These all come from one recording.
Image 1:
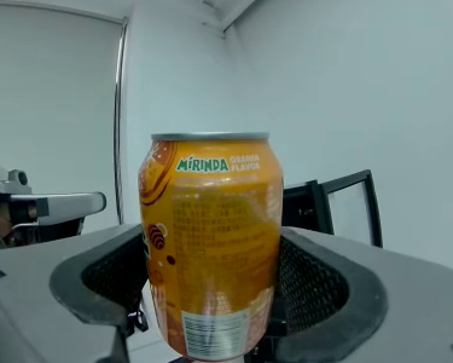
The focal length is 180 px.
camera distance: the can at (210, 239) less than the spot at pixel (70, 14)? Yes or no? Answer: yes
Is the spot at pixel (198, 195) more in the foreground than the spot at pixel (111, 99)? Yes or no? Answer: yes
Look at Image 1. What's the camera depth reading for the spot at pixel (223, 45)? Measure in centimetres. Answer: 171.0 cm
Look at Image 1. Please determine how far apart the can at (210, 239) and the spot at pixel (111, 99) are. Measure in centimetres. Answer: 148.1 cm
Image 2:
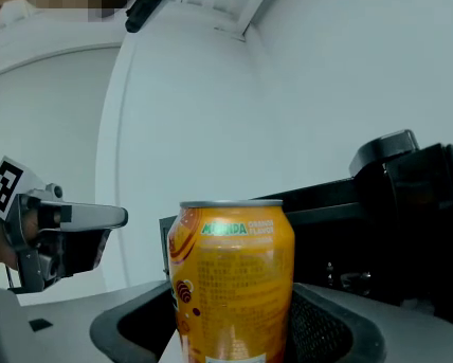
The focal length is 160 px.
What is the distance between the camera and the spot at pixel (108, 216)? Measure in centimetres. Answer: 16.1 cm
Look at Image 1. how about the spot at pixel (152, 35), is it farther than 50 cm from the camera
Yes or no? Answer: yes
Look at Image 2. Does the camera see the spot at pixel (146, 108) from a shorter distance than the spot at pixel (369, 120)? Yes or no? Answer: no
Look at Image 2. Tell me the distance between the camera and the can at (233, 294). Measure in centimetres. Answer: 5.2 cm
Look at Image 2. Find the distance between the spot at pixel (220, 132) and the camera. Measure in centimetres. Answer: 96.3 cm
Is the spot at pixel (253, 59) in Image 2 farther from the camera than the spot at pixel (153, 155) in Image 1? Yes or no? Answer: yes
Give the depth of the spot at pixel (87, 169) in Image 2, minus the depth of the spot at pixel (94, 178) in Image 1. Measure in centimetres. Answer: -16.3 cm
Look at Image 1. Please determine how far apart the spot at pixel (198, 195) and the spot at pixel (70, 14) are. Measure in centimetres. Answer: 210.1 cm
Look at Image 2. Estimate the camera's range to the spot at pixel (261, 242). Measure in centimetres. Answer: 5.9 cm
